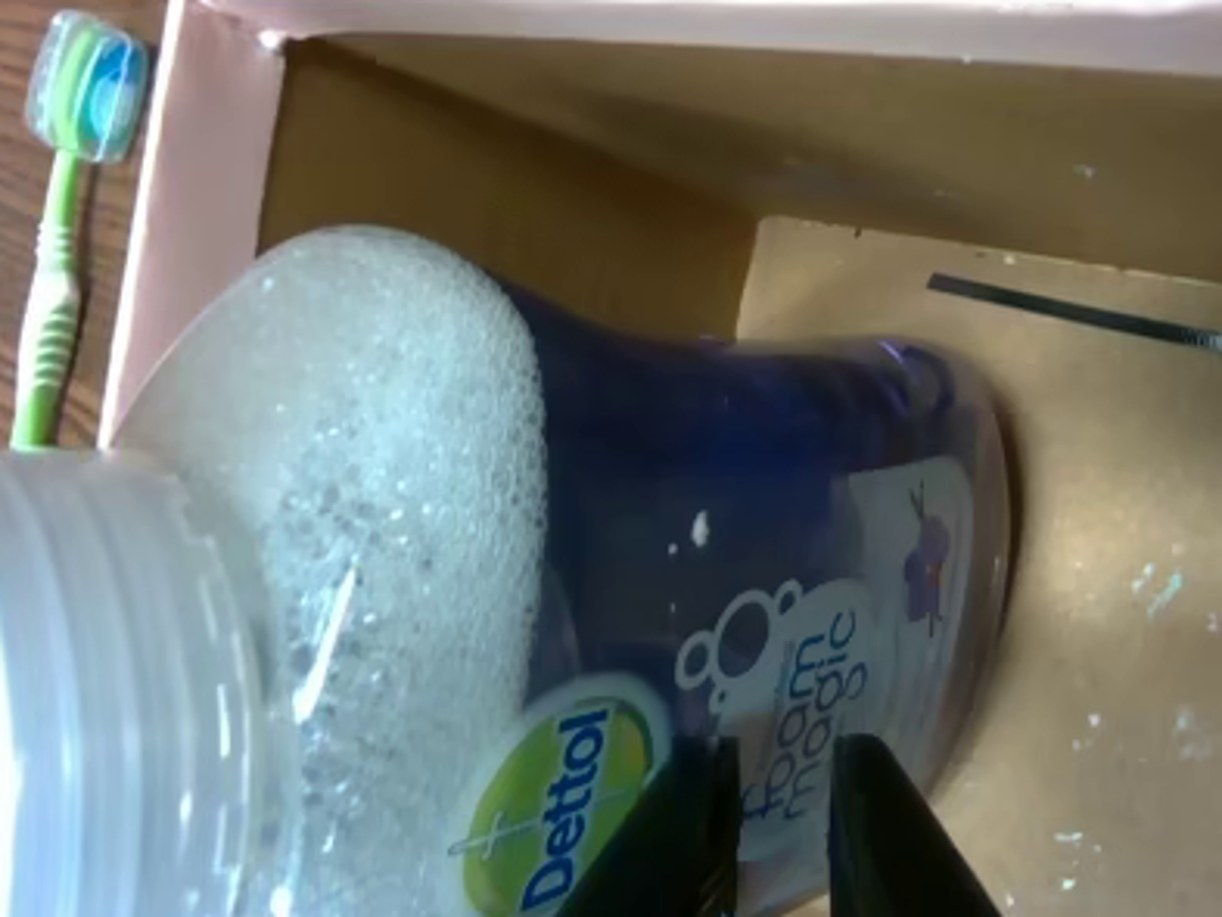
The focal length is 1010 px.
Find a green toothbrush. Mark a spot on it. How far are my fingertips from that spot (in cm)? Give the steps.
Where the fingertips would meet: at (763, 791), depth ≈ 9.5 cm
Green toothbrush: at (85, 88), depth ≈ 27.5 cm
Forward = object depth − fingertip depth = 27.5 − 9.5 = 18.0 cm
Right of the fingertips ≈ -18.7 cm
Down from the fingertips ≈ -12.6 cm
Straight-line distance = √(forward² + right² + down²) = √(18.0² + (-18.7)² + (-12.6)²) = 28.9 cm
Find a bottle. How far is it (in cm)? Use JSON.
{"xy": [757, 576], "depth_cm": 10.8}
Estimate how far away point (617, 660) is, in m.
0.09
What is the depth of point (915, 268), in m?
0.16
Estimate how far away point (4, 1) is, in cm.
32.1
